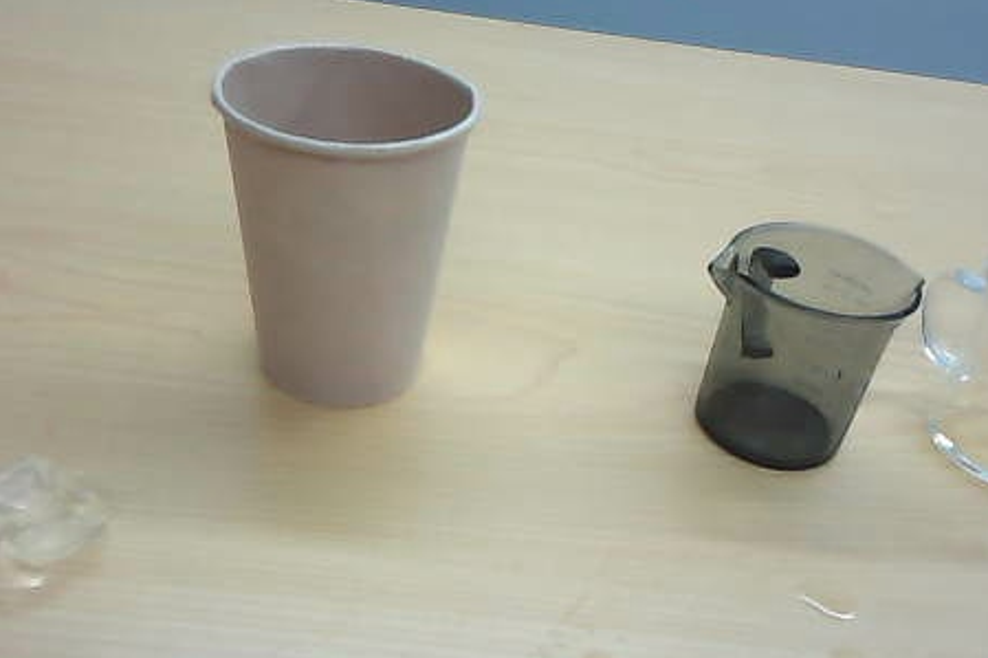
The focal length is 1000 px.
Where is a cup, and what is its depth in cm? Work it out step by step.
Position in the image: (328, 298)
Endpoints: (277, 385), (358, 47)
Size in pixels = sqrt((358 - 277)**2 + (385 - 47)**2) = 348 px
True size ~ 10.9 cm
Depth = focal length * true size / size in pixels = 1000 * 10.9 / 348 = 31.3 cm
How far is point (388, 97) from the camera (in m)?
0.314
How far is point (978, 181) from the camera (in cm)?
54.1
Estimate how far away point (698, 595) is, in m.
0.277
